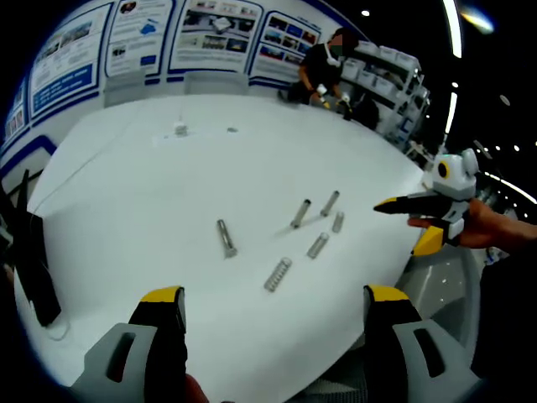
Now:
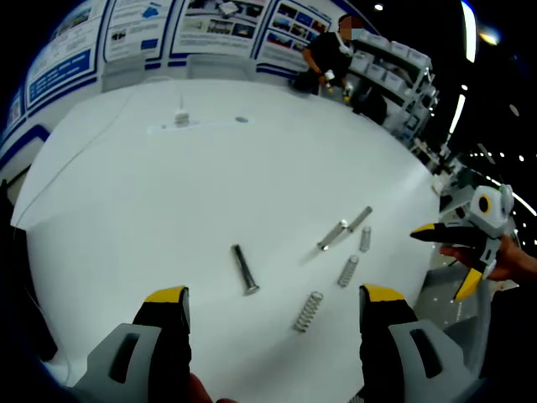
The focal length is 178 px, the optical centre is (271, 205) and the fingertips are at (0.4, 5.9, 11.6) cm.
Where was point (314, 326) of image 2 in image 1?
[283, 287]
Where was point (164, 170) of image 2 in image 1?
[166, 170]
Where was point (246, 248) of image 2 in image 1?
[229, 223]
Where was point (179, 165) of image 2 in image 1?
[179, 167]
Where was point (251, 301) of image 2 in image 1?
[230, 262]
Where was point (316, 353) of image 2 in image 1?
[285, 311]
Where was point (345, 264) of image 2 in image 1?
[315, 240]
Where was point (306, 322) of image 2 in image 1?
[276, 284]
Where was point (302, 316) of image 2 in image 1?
[273, 278]
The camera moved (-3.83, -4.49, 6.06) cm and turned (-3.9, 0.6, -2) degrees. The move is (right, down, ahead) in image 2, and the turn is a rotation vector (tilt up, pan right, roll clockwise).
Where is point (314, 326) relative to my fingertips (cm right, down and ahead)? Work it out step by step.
Same point in image 1: (283, 287)
Lens distortion: too large to triangulate
Estimated depth ~ 16.9 cm
Right of the camera ~ 5.0 cm
Down from the camera ~ 14.1 cm
Offset = (right, down, depth) - fingertips = (5.0, 14.1, 16.9) - (0.4, 5.9, 11.6) = (4.6, 8.2, 5.3) cm
Between the fingers? no
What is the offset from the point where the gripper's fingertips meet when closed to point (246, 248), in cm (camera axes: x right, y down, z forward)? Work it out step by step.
Same point in image 1: (229, 223)
Lens distortion: small
With the camera's turn undone = (229, 223) rotated by (3.9, -0.6, 2) degrees = (227, 209)
Disparity in y = 209 - 248 = -39 px
Pixels from centre = 209 - 205 = 4 px
Depth = (focal length * move down - pixels from centre * move ahead) / disparity = (178 * (-4.49) - 4 * 6.06) / (-39) = (-799.22 - 24.24) / (-39) = -823.46 / (-39) = 21.1 cm
Right of the camera = (x - centre x) * depth / focal length = (246 - 271) * 21.1 / 178 = -3.0 cm
Down from the camera = (y - centre y) * depth / focal length = (248 - 205) * 21.1 / 178 = 5.1 cm
Offset = (right, down, depth) - fingertips = (-3.0, 5.1, 21.1) - (0.4, 5.9, 11.6) = (-3.4, -0.8, 9.5) cm
Between the fingers? no
